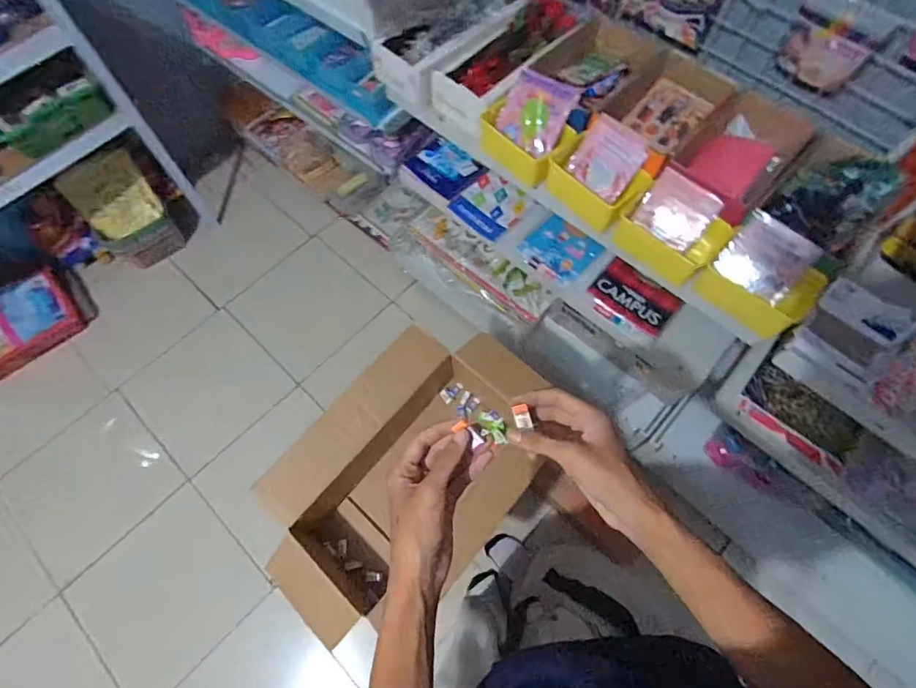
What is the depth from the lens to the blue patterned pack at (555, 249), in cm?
112.6
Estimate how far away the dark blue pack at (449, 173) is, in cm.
122.7
